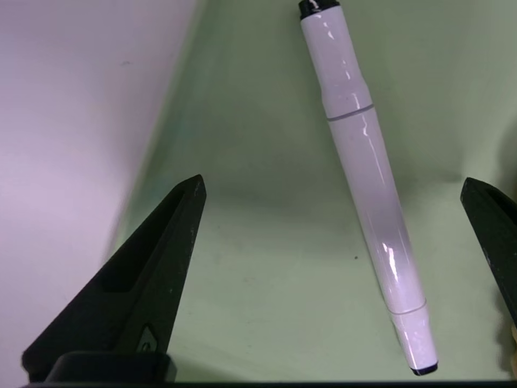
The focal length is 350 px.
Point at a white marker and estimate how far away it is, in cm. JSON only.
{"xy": [365, 182], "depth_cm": 12.5}
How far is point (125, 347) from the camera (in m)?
0.07
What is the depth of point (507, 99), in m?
0.13
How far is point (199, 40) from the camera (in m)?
0.12
